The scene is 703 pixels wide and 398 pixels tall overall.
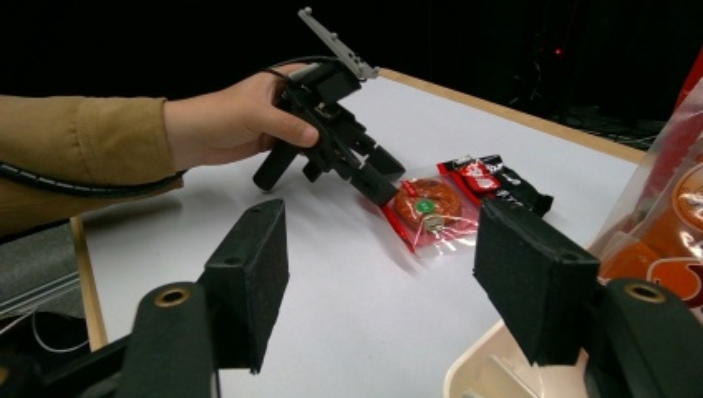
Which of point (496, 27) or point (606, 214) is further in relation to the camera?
point (496, 27)

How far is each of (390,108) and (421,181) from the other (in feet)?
0.750

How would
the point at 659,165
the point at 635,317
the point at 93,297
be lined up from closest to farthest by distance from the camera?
the point at 635,317
the point at 659,165
the point at 93,297

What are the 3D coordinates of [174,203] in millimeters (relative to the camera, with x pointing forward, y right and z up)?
(391, -192, -5)

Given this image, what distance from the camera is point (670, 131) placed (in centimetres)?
18.5

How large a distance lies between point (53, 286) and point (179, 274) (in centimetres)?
126.6

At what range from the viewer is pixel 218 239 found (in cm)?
34.0

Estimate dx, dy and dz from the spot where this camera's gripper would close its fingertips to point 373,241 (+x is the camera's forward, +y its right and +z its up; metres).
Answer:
(0.212, 0.012, -0.032)

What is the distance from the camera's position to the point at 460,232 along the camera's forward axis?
31.4cm

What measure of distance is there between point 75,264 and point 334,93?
1.406 metres

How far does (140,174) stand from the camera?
0.328 m

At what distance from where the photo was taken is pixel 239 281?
6.8 cm

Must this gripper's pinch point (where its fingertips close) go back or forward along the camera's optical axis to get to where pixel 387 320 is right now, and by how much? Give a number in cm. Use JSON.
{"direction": "forward", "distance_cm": 14.6}

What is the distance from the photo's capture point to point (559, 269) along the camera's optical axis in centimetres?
6.7

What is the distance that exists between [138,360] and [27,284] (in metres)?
1.610

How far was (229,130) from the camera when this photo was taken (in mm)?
324

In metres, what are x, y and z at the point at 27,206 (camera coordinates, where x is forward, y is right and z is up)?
(0.311, -0.281, -0.007)

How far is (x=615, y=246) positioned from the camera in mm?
198

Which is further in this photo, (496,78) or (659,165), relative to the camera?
(496,78)

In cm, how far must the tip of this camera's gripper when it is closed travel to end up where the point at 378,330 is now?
16.5

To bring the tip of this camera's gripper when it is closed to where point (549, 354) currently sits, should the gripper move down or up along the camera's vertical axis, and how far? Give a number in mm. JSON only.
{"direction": "down", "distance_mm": 25}

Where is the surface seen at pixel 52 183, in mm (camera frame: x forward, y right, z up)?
(304, -254, 13)

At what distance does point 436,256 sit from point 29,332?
1.286 feet

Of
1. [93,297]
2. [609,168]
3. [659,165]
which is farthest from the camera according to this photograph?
[609,168]

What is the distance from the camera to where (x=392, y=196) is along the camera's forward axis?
322 mm

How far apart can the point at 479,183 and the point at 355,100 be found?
29.3cm

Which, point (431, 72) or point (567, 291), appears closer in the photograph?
point (567, 291)
